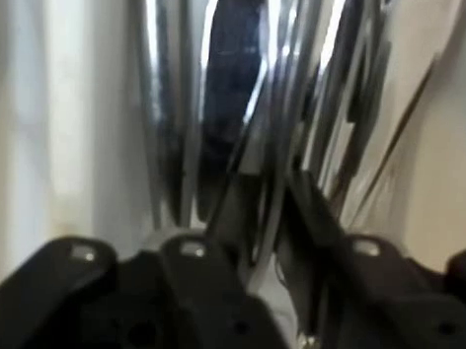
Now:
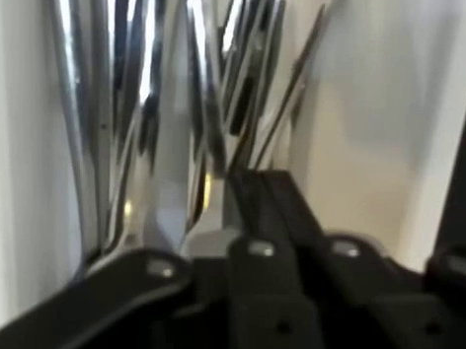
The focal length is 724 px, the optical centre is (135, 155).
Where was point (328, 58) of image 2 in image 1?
[432, 110]
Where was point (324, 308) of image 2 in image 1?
on the gripper
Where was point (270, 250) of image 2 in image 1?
on the gripper
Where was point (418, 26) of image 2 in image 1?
out of view
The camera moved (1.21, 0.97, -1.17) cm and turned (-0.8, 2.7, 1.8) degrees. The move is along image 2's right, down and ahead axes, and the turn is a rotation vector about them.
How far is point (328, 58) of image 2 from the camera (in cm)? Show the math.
In image 1: (432, 110)
Lens distortion: small
With the camera's turn undone = (432, 110) rotated by (0.8, -2.7, -1.8) degrees = (391, 92)
Shift in x = 391 - 328 = 63 px
Pixels from centre = 391 - 135 = 256 px
Depth = (focal length * move right - pixels from centre * move ahead) / shift = (724 * 1.21 - 256 * (-1.17)) / 63 = (876.04 - (-299.52)) / 63 = 1175.56 / 63 = 18.7 cm
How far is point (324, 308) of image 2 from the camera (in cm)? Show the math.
In image 1: it moves with the camera, so can't triangulate
Depth: about 11.8 cm
